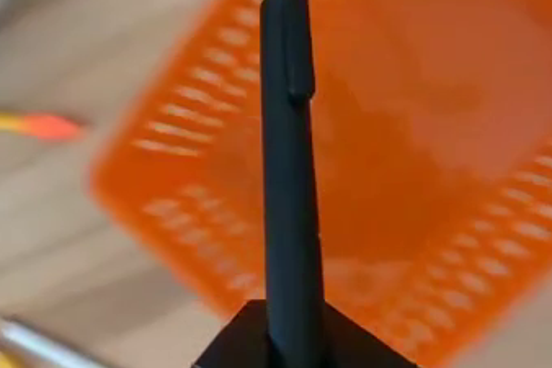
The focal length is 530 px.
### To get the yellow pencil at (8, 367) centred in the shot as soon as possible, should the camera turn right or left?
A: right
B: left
B

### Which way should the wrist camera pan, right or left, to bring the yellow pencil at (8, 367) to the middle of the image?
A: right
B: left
B

